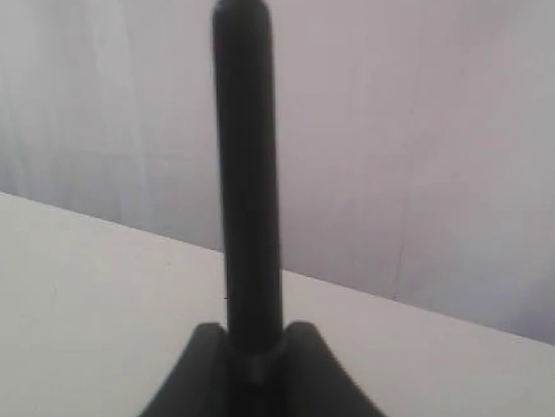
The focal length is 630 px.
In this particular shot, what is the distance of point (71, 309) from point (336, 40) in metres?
0.399

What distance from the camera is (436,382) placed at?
0.556 metres

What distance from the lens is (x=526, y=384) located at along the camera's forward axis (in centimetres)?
55.6

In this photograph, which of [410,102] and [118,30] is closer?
[410,102]

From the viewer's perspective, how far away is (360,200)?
74.4 cm

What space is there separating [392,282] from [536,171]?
0.214 metres

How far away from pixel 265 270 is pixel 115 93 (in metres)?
0.832

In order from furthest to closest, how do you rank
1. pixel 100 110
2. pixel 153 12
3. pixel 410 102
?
pixel 100 110 → pixel 153 12 → pixel 410 102

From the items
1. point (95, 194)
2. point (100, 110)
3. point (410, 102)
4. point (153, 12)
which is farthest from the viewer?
point (95, 194)

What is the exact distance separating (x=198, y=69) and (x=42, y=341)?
383 millimetres

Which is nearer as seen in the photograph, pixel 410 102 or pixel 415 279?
pixel 410 102

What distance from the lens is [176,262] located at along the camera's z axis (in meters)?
0.733

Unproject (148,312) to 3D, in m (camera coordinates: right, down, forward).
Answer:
(-0.132, 0.106, 0.639)

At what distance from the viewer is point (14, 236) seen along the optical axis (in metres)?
0.788

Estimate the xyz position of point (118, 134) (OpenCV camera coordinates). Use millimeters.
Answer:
(-232, -109, 911)

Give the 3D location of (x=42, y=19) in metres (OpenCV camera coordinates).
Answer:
(-0.340, -0.273, 0.902)

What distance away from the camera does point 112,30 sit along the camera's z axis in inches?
33.18

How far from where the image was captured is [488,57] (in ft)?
2.009

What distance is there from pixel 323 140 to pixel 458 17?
0.659ft

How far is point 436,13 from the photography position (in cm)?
62.1

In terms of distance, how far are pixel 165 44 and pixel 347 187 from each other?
0.980 ft

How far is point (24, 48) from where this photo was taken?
0.943 metres

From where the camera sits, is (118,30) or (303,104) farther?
(118,30)
